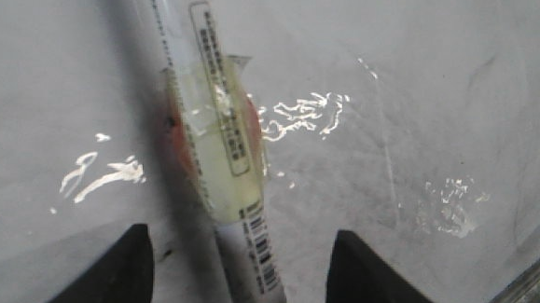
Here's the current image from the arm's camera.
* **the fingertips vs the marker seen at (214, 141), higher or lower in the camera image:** Lower.
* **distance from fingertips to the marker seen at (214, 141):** 0.032 m.
